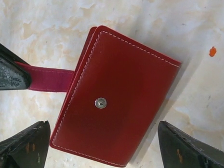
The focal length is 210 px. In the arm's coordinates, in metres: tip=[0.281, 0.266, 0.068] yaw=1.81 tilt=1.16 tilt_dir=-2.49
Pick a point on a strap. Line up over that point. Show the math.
Strap: at (48, 79)
Spot straight below the gripper: (125, 125)
Gap right in the picture ≈ -0.042 m
Gap up in the picture ≈ 0.036 m
Picture right, in the arm's axes = (cos(yaw), sin(yaw)) = (cos(1.81), sin(1.81)) = (-0.237, 0.972)
Picture up, in the arm's axes = (-sin(yaw), cos(yaw)) = (-0.972, -0.237)
Move = gap right * picture right + gap up * picture up = -0.042 * (-0.237, 0.972) + 0.036 * (-0.972, -0.237) = (-0.025, -0.049) m
Goal = tip + move = (0.281, 0.266) + (-0.025, -0.049) = (0.256, 0.217) m
Length of the move = sqrt((-0.025)^2 + (-0.049)^2) = 0.055 m
Already lined up (within 0.02 m)? 0.055 >= 0.02, so no
